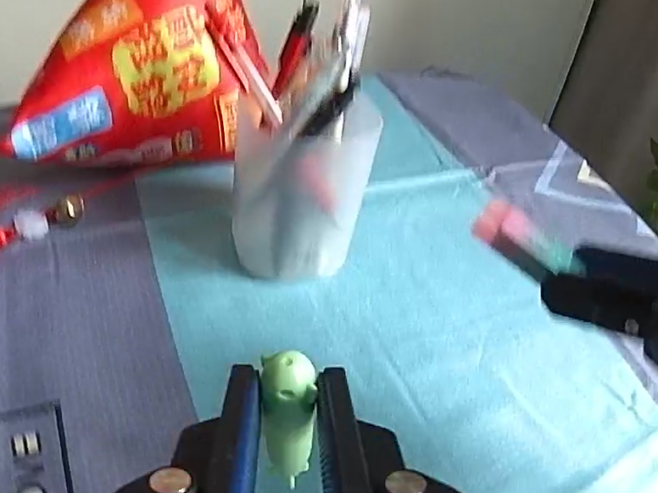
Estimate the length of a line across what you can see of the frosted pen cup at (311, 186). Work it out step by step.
Physical size ≈ 6.7 cm
Edges: (234, 183), (365, 189)
Apparent size = √((365 − 234)² + (189 − 183)²) = 131 px
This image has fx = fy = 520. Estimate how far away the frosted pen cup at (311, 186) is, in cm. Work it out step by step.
Distance from the camera = focal length × physical size / apparent size = 520 × 6.7 / 131 = 26.6 cm
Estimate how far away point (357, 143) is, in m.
0.23
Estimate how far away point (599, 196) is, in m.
0.41
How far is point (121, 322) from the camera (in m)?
0.26
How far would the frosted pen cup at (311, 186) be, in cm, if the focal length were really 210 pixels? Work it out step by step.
Distance from the camera = focal length × physical size / apparent size = 210 × 6.7 / 131 = 10.7 cm
